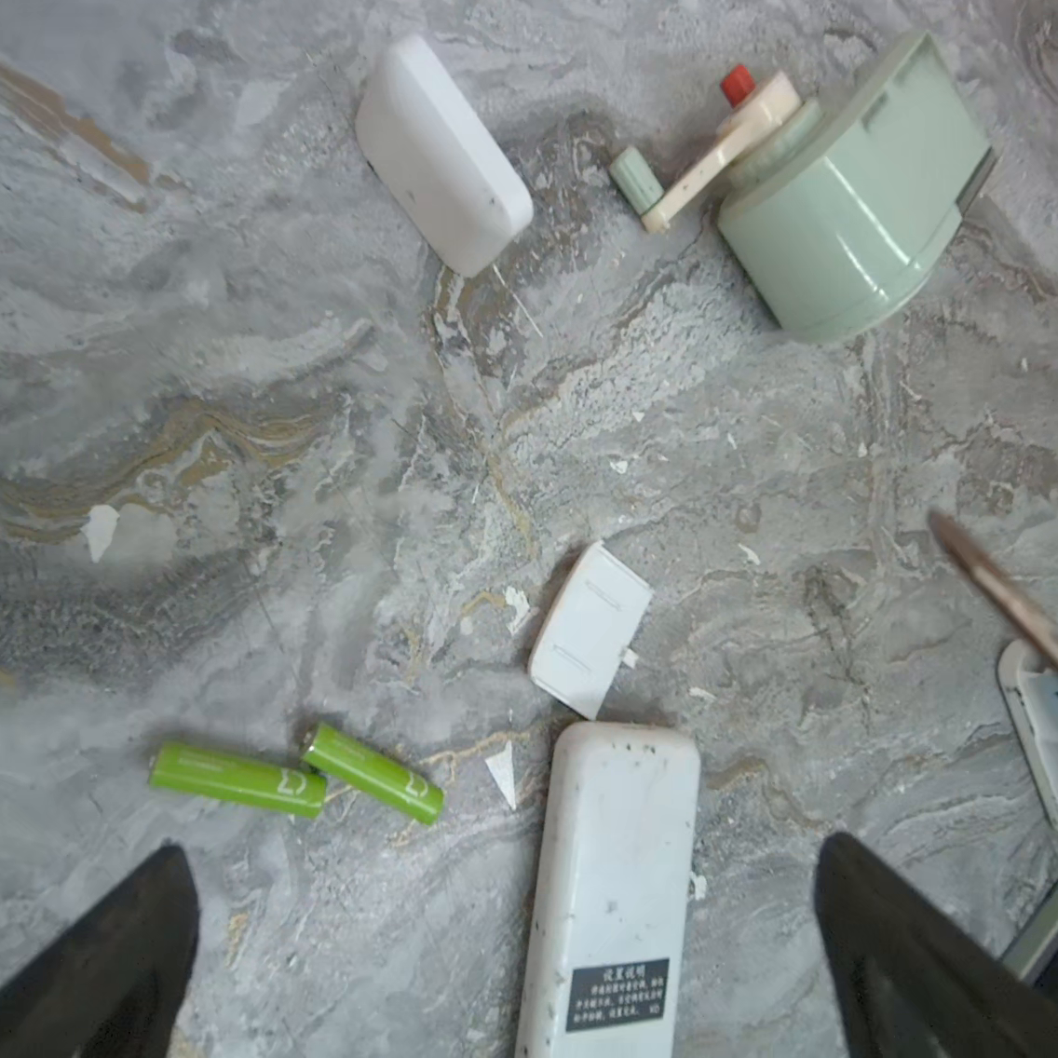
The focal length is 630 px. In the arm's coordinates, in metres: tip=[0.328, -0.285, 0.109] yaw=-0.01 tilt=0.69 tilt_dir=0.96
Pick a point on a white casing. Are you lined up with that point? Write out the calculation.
White casing: pixel (431, 152)
Spot straight below the gripper: (360, 741)
Offset right in the image ≈ 0.011 m
Offset up in the image ≈ 0.148 m
Image right, in the arm's axes = (cos(yaw), sin(yaw)) = (cos(-0.01), sin(-0.01)) = (1.000, -0.010)
Image up, in the arm's axes = (-sin(yaw), cos(yaw)) = (0.010, 1.000)
Move = offset right × image right + offset up × image up = 0.011 × (1.000, -0.010) + 0.148 × (0.010, 1.000) = (0.012, 0.148) m
Goal = tip + move = (0.328, -0.285) + (0.012, 0.148) = (0.340, -0.137) m
Distance to move = √(0.012² + 0.148²) = 0.148 m
Lined up (within 0.02 m)? 0.148 ≥ 0.02, so no
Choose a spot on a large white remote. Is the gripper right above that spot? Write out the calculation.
Large white remote: pixel (611, 885)
Spot straight below the gripper: (360, 741)
Offset right in the image ≈ 0.077 m
Offset up in the image ≈ -0.047 m
Image right, in the arm's axes = (cos(yaw), sin(yaw)) = (cos(-0.01), sin(-0.01)) = (1.000, -0.010)
Image up, in the arm's axes = (-sin(yaw), cos(yaw)) = (0.010, 1.000)
Move = offset right × image right + offset up × image up = 0.077 × (1.000, -0.010) + (-0.047) × (0.010, 1.000) = (0.077, -0.048) m
Goal = tip + move = (0.328, -0.285) + (0.077, -0.048) = (0.405, -0.333) m
Distance to move = √(0.077² + (-0.048)²) = 0.091 m
Lined up (within 0.02 m)? 0.091 ≥ 0.02, so no
